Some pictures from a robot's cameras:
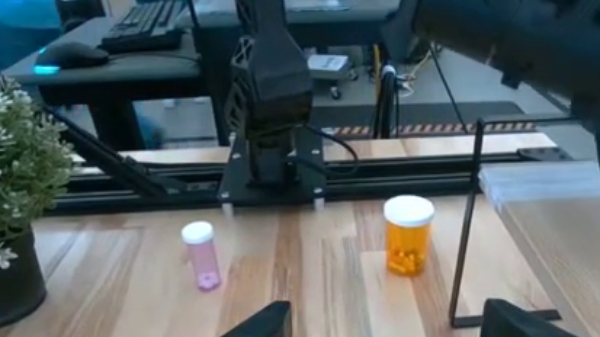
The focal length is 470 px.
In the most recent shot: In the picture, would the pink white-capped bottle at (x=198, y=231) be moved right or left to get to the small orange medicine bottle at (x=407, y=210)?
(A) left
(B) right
B
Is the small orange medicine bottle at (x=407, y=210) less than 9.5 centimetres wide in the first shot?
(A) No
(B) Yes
B
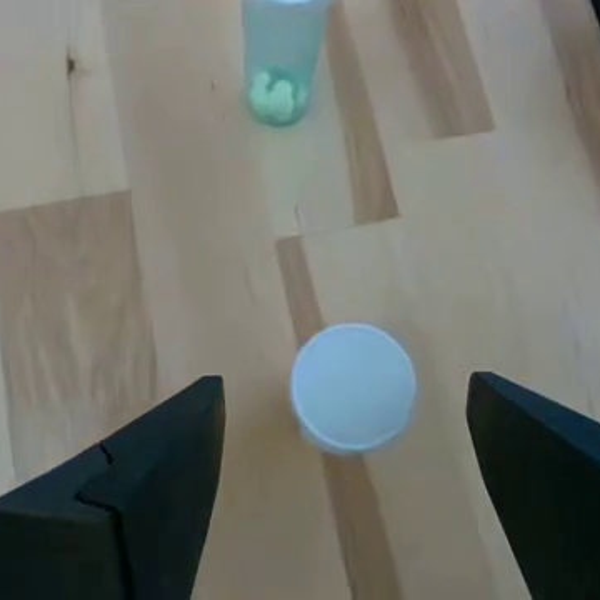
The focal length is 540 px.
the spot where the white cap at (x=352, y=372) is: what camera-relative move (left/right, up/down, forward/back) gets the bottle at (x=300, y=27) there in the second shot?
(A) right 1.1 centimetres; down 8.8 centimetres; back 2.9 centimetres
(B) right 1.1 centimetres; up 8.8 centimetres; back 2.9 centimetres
A
